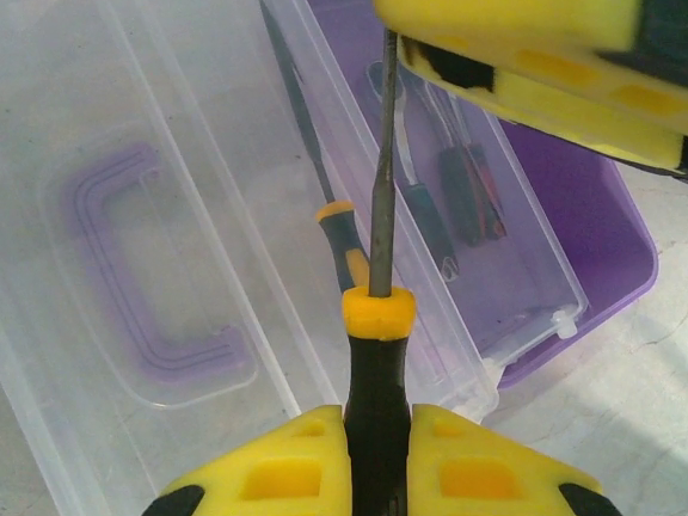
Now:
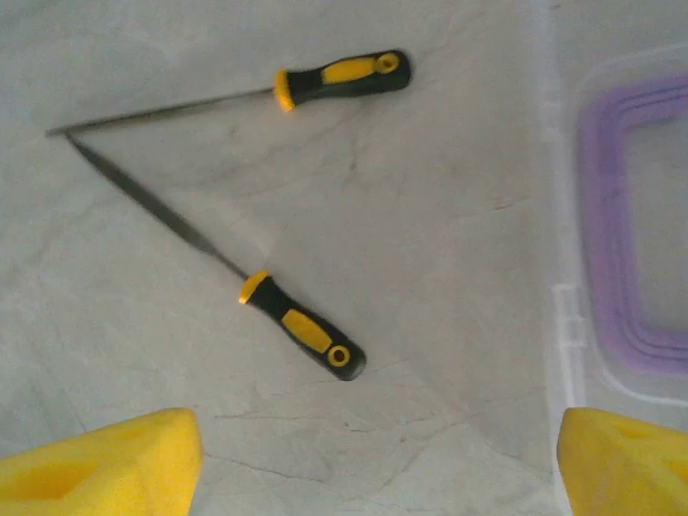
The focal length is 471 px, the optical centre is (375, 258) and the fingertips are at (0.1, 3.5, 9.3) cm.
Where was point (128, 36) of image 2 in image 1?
out of view
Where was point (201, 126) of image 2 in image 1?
out of view
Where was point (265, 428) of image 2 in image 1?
out of view
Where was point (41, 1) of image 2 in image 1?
out of view
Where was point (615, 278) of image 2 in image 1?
[127, 320]
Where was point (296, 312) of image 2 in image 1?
out of view
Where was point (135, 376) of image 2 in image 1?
out of view
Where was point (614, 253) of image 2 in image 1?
[120, 300]
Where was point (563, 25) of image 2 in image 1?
[14, 128]
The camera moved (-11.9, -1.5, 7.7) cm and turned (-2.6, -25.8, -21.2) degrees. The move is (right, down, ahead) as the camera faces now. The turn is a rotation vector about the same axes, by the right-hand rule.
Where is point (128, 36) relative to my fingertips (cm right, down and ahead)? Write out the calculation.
Same point in image 1: out of view, so can't triangulate
Depth ≈ 22.2 cm
Right of the camera ≈ -11.8 cm
Down from the camera ≈ -10.6 cm
Offset = (right, down, depth) - fingertips = (-11.8, -10.6, 22.2) - (0.1, 3.5, 9.3) = (-11.9, -14.1, 12.9) cm
Would the fingertips close on that exact spot? no
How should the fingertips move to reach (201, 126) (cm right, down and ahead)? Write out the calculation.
Same point in image 1: out of view, so can't triangulate
Depth ≈ 21.6 cm
Right of the camera = (x - centre x) * depth / focal length = (201 - 375) * 21.6 / 471 = -8.0 cm
Down from the camera = (y - centre y) * depth / focal length = (126 - 258) * 21.6 / 471 = -6.1 cm
Offset = (right, down, depth) - fingertips = (-8.0, -6.1, 21.6) - (0.1, 3.5, 9.3) = (-8.1, -9.6, 12.3) cm
Would the fingertips close on that exact spot? no
